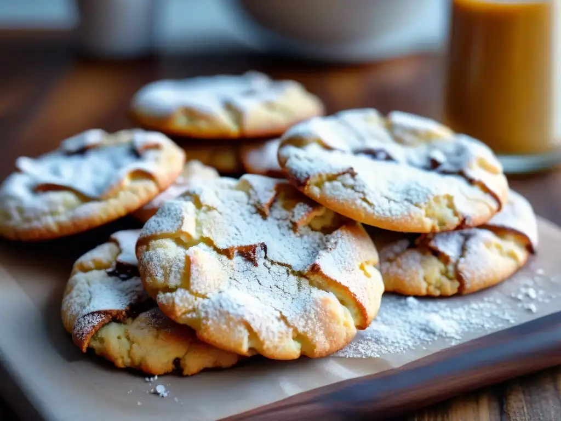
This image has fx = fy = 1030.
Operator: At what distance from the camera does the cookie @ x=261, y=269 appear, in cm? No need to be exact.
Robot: 32 centimeters
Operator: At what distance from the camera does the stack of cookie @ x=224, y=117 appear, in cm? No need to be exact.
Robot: 42 centimeters
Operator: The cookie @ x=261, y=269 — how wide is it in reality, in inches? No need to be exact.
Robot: 3 inches
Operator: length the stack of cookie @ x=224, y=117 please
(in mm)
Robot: 80 millimeters
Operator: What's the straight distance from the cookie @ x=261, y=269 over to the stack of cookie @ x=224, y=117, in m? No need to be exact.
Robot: 0.11 meters
